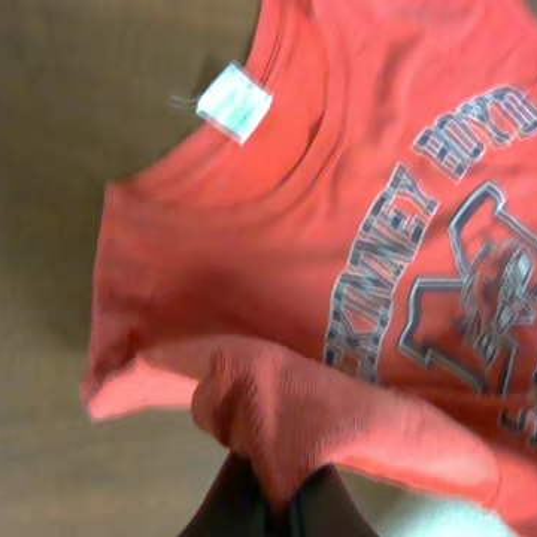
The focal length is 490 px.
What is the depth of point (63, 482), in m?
0.270
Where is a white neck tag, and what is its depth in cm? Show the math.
Position in the image: (233, 105)
Edges: (212, 84), (258, 122)
Apparent size = √((258 − 212)² + (122 − 84)²) = 60 px
Actual size ≈ 3.5 cm
Distance = focal length × actual size / apparent size = 490 × 3.5 / 60 = 28.6 cm
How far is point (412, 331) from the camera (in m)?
0.343
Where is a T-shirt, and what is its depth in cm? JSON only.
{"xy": [479, 240], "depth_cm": 36.2}
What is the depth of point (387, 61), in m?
0.336
